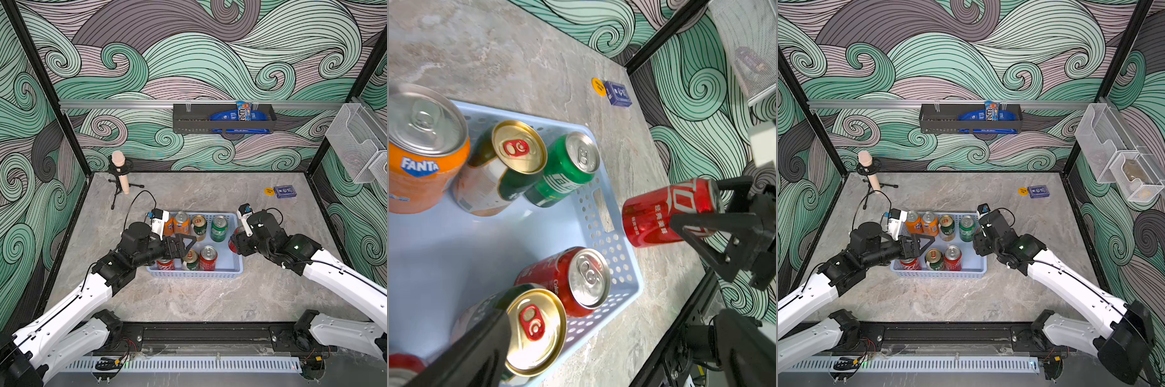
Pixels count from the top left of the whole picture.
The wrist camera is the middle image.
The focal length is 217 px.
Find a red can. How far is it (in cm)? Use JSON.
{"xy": [662, 214], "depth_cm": 25.0}
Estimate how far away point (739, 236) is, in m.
0.20
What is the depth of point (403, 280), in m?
0.20
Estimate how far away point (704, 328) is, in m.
0.45
